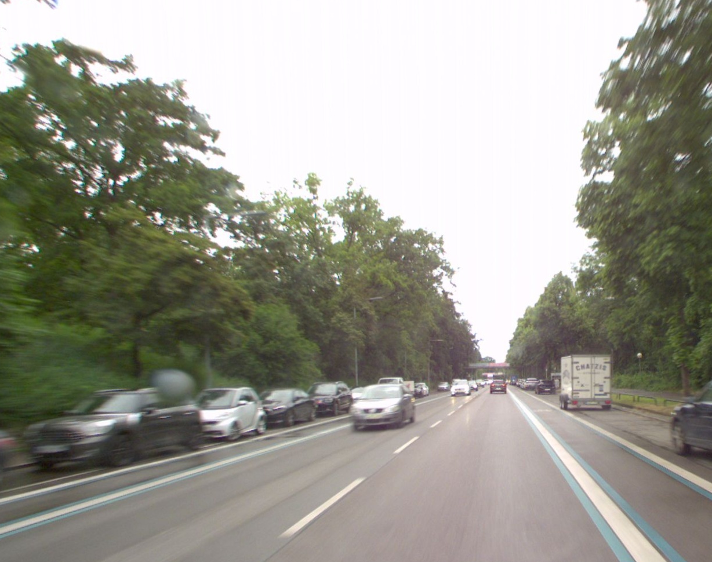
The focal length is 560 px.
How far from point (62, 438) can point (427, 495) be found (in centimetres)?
810

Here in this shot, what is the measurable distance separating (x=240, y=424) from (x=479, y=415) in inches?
369

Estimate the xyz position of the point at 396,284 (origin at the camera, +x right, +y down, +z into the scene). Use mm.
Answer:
(3931, 271, 51109)

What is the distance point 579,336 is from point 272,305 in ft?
109

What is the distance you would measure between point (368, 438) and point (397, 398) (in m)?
3.89

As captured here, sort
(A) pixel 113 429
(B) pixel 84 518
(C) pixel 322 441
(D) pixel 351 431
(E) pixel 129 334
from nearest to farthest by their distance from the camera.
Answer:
(B) pixel 84 518 → (A) pixel 113 429 → (C) pixel 322 441 → (D) pixel 351 431 → (E) pixel 129 334

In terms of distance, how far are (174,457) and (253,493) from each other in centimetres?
585

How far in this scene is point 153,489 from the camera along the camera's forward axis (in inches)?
347

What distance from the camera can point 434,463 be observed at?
9465mm

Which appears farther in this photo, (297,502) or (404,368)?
(404,368)

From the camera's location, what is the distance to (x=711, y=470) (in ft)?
25.0

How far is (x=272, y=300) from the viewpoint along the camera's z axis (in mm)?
33214

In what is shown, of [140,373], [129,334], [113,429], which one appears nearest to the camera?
[113,429]

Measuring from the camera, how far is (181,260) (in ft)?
66.4

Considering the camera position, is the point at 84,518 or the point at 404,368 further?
the point at 404,368

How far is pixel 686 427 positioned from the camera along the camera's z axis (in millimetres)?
8811

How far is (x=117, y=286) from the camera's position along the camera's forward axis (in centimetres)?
2205

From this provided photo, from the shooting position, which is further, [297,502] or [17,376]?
[17,376]

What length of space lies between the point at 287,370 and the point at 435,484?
22.7 meters

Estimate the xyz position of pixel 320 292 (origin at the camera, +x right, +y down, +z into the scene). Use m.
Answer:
(-2.31, 0.96, 46.03)

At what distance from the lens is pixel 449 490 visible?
710cm

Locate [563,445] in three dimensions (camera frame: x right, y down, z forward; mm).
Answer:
(4502, 3460, 11271)

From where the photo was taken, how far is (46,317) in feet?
69.5
